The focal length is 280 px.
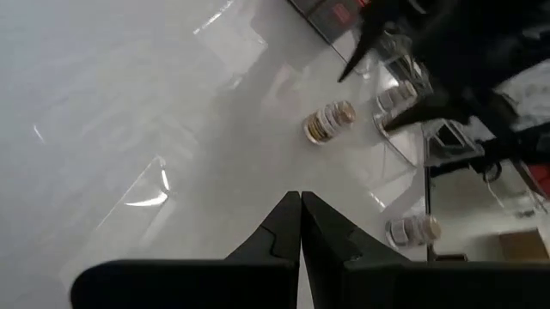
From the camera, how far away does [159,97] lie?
0.24 meters

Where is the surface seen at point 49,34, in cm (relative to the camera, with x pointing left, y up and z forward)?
(16.9, 9.1, 20.4)

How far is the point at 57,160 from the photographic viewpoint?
0.18 metres

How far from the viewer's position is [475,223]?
8.782 ft

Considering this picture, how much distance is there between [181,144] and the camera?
0.787 ft

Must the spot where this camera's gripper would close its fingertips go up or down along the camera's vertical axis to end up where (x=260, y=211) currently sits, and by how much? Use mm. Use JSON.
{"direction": "down", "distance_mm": 33}

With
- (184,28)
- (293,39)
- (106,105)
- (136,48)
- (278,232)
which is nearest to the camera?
(278,232)

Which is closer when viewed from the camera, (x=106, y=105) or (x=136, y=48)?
(x=106, y=105)

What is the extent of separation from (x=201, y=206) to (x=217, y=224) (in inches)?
0.82

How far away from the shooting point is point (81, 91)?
8.05 inches

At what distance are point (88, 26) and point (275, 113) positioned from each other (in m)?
0.19

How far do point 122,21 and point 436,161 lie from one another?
1.787 ft

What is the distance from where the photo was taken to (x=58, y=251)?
16.5 cm

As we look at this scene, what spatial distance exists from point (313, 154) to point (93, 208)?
23.7 centimetres

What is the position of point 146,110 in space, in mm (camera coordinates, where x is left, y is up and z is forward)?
(109, 39, 231)

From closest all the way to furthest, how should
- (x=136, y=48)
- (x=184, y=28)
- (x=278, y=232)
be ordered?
(x=278, y=232) → (x=136, y=48) → (x=184, y=28)

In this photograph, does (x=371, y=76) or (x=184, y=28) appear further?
(x=371, y=76)

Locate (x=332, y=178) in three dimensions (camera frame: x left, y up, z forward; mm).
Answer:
(-70, -28, 353)

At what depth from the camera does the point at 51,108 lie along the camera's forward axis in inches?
7.42

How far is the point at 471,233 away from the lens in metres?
2.53

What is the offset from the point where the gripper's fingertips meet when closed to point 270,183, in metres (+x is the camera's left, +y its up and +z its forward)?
(0.017, -0.008, 0.177)

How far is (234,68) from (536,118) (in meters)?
2.55

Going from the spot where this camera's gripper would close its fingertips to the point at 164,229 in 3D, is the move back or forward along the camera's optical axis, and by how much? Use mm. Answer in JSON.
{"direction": "forward", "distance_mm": 97}

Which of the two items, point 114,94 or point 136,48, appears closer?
point 114,94

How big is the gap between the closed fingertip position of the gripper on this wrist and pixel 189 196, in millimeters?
144

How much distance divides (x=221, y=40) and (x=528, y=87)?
2.76 meters

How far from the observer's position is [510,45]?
16.6cm
